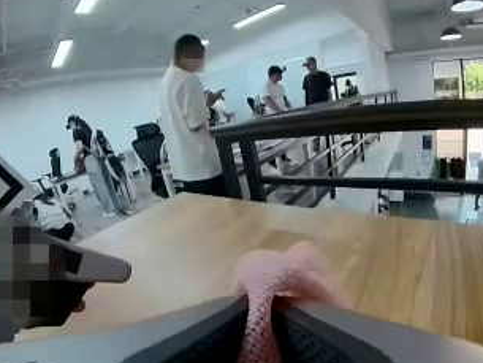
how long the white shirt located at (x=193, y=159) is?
0.71 m
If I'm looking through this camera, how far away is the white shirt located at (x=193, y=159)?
1.40 m
